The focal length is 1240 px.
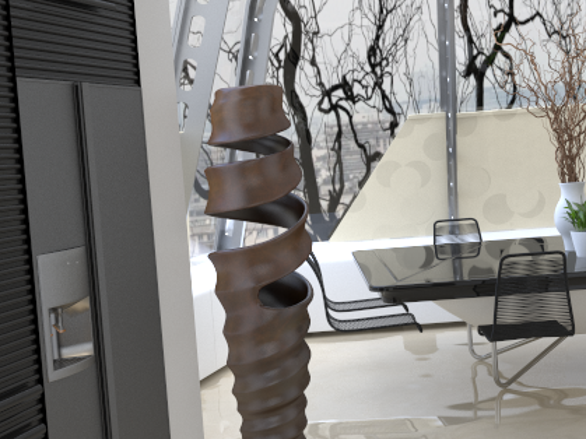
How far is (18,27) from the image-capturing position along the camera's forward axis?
3.84m

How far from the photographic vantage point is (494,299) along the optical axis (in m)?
6.98

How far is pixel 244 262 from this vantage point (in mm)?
5574

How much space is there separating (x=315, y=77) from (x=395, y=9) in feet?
2.76

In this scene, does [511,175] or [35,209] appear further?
[511,175]

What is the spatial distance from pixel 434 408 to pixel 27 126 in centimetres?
383

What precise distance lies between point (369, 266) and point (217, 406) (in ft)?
4.25

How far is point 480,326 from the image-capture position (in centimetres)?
691

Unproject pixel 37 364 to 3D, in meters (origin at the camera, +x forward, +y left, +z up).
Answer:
(3.82, 0.79, -0.45)

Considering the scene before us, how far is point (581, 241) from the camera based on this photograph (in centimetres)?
741

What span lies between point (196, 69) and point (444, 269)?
2318 mm

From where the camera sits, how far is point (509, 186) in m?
10.4

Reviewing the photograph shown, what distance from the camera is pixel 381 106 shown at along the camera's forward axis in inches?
401

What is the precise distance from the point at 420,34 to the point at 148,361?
19.4 ft

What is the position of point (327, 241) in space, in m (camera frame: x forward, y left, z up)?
(10.56, -0.30, -0.19)

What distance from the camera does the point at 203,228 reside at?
32.9 feet

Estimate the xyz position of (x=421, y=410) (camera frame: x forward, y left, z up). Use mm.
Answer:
(7020, -730, -1084)

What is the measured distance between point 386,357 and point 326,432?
7.54 ft

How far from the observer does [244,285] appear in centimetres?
557
